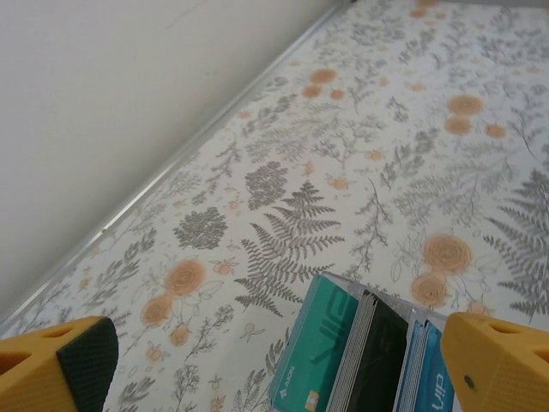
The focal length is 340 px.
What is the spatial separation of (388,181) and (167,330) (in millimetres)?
271

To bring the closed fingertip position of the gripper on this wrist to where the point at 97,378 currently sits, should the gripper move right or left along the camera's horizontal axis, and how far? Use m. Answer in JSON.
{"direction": "left", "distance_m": 0.046}

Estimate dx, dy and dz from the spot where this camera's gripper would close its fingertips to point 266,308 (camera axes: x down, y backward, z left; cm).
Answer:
(5.8, -21.4, 0.6)

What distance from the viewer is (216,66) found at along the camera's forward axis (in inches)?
20.54

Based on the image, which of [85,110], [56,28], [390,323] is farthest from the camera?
[85,110]

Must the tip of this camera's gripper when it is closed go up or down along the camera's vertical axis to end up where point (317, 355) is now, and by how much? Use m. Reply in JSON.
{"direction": "down", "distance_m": 0.062}

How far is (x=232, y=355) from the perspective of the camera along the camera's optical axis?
28.8 cm

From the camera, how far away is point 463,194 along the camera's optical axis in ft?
1.108

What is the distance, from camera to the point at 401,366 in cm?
22.6

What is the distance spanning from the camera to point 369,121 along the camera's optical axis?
0.431m

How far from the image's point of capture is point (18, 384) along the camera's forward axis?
2.41 inches

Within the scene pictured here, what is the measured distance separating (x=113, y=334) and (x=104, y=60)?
1.266 ft

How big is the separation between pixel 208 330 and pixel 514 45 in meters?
0.546

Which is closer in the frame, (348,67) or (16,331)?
(16,331)

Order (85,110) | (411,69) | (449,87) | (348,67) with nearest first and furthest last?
(85,110)
(449,87)
(411,69)
(348,67)

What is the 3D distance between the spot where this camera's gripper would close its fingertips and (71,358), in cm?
5.0

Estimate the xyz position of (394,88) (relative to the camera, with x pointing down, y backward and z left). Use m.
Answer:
(-0.161, -0.462, -0.169)

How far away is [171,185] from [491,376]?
1.329 ft

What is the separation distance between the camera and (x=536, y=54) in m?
0.445

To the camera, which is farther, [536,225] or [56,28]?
[56,28]

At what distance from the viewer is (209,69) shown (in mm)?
512

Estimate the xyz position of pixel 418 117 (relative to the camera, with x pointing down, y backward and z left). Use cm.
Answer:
(-11.1, -41.9, -18.4)

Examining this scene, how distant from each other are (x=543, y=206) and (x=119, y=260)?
433 millimetres

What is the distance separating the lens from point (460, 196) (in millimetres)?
337

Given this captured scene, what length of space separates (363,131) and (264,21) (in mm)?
290

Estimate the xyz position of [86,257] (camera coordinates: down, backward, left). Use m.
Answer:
(0.060, -0.389, 0.214)

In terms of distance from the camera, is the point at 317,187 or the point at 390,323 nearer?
the point at 390,323
